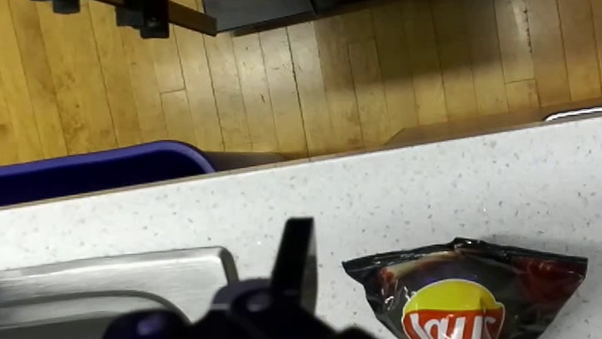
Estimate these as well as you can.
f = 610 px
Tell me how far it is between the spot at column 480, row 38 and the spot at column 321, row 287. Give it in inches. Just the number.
36.0
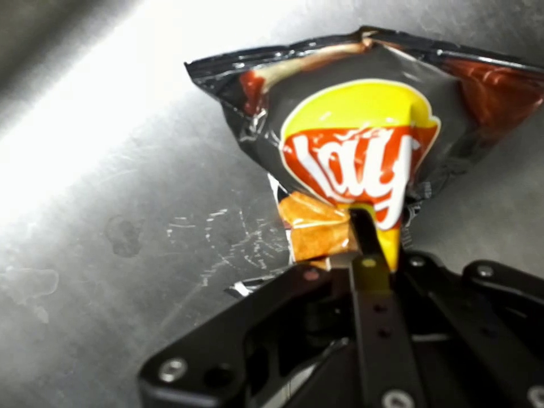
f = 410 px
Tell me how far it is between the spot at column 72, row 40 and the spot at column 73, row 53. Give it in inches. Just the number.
0.2
